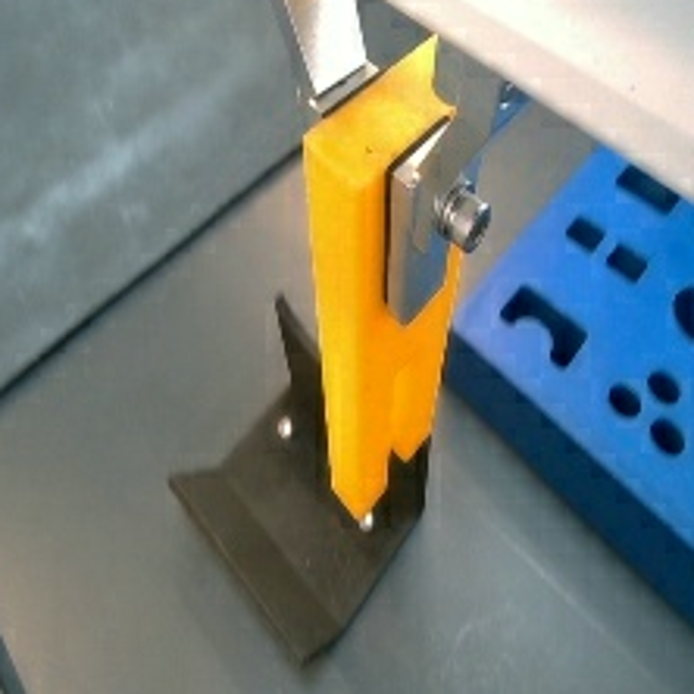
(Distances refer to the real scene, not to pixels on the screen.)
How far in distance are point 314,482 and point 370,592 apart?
0.064 m

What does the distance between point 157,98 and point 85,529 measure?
284 mm

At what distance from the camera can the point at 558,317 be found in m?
0.325

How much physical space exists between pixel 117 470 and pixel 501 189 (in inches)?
14.62

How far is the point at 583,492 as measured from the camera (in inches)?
11.53

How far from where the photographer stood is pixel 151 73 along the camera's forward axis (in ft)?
1.446

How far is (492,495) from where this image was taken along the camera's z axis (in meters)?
0.318

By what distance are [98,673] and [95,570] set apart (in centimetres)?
4.9

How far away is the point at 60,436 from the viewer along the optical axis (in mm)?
363

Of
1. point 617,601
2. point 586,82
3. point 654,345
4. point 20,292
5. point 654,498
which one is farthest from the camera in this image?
point 20,292

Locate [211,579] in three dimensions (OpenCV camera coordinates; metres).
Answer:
(-0.085, 0.110, 0.306)

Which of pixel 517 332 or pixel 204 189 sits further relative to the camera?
pixel 204 189

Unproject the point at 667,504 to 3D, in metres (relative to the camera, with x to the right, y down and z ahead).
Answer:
(0.171, 0.063, 0.254)

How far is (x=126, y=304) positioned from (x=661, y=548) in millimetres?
410

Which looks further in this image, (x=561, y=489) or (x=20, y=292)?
(x=20, y=292)

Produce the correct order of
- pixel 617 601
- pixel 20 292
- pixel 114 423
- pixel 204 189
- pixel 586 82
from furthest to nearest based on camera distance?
pixel 204 189
pixel 20 292
pixel 114 423
pixel 617 601
pixel 586 82

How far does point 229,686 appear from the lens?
27.6cm

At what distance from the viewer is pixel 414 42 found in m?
0.565

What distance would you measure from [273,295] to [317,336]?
0.173ft

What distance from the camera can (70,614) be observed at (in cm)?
30.2

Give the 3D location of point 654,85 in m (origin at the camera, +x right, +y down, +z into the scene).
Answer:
(0.040, -0.026, 0.063)

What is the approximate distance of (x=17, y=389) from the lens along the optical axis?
1.269 feet

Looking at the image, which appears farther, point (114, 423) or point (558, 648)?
point (114, 423)
